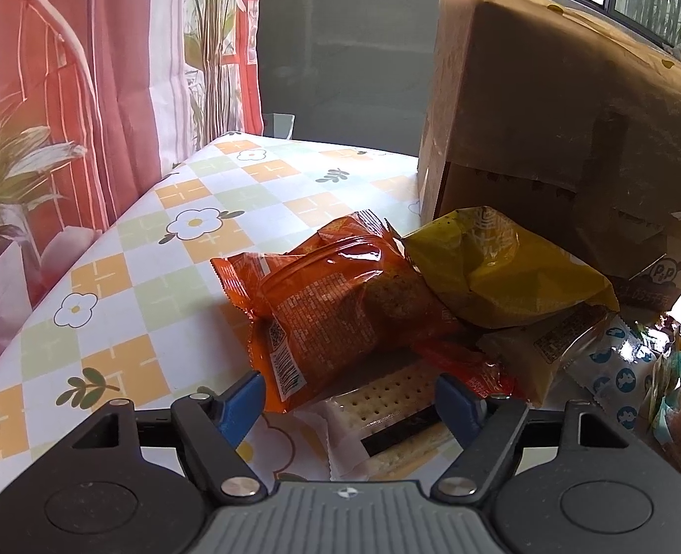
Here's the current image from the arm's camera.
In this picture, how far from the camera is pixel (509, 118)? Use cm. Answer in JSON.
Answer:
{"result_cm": 20.8}
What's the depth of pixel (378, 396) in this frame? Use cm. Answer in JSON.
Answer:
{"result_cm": 18.6}
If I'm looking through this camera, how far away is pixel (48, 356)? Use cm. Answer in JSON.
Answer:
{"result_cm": 20.1}
